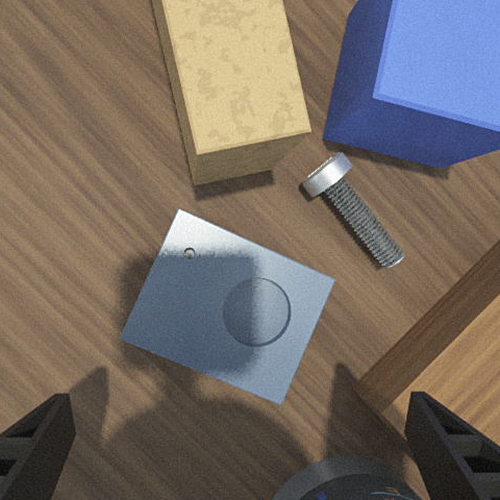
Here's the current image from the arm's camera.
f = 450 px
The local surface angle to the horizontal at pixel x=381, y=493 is 90 degrees.
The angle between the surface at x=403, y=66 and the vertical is 90 degrees.
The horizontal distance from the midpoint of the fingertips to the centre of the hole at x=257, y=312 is 2.3 cm.
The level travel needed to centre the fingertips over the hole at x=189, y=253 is 4.3 cm.
